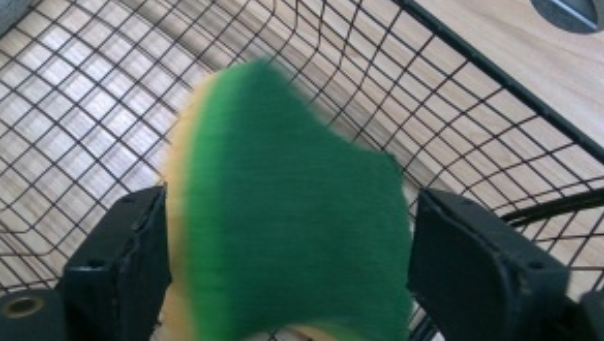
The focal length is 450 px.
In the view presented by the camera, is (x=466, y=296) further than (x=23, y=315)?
Yes

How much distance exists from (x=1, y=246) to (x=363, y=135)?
0.525 ft

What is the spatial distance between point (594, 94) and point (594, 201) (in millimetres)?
104

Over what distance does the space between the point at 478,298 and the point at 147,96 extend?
0.543 feet

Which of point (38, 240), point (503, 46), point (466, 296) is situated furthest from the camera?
point (503, 46)

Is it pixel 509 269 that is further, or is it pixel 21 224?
pixel 21 224

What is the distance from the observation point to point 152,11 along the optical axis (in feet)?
0.68

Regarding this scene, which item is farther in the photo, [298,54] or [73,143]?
[298,54]

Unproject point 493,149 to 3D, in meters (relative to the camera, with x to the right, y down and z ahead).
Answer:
(0.085, -0.009, 0.213)

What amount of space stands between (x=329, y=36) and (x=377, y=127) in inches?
1.95

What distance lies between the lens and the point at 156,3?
210mm

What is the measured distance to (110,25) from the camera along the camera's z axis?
0.20 meters

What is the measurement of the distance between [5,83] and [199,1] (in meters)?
0.10

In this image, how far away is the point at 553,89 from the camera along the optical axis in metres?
0.23

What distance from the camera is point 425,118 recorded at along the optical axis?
212mm

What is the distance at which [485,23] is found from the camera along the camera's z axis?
0.23 metres

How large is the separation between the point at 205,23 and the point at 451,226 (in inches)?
6.57

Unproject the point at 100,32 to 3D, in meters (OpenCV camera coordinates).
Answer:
(-0.094, -0.065, 0.202)

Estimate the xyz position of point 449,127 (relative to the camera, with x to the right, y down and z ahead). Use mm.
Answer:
(64, -19, 206)

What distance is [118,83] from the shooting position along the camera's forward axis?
0.645 ft

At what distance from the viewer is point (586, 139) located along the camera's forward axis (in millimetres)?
134

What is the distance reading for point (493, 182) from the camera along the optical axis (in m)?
0.21

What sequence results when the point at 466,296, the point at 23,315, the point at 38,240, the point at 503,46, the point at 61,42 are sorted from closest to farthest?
the point at 23,315
the point at 466,296
the point at 38,240
the point at 61,42
the point at 503,46
